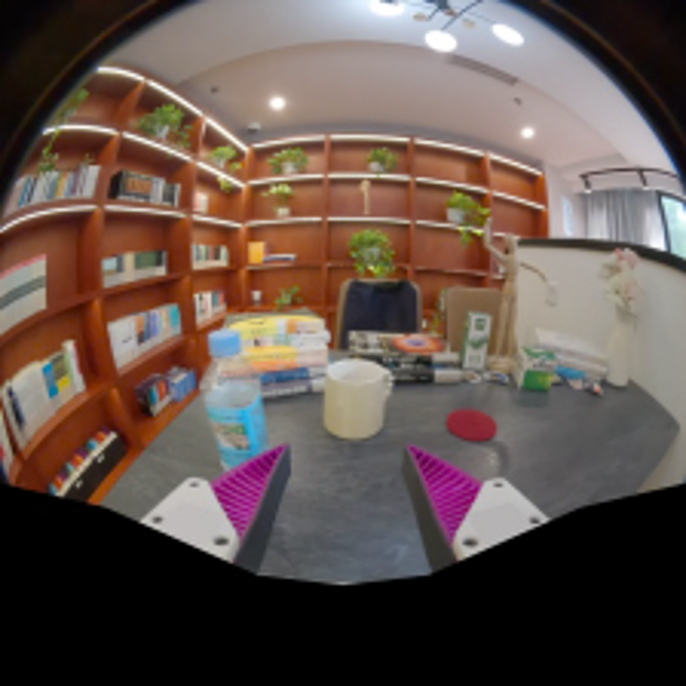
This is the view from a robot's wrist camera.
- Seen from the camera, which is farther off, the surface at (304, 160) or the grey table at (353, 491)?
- Probably the surface at (304, 160).
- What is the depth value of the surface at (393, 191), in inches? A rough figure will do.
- The surface at (393, 191) sits about 89 inches away.
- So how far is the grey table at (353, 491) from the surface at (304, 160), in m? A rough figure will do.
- Somewhere around 2.62 meters.
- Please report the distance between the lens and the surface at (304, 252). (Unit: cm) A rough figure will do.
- Estimated at 252 centimeters.
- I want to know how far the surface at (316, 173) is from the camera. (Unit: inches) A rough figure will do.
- Depth: 82 inches.
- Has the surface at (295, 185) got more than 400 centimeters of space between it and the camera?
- no
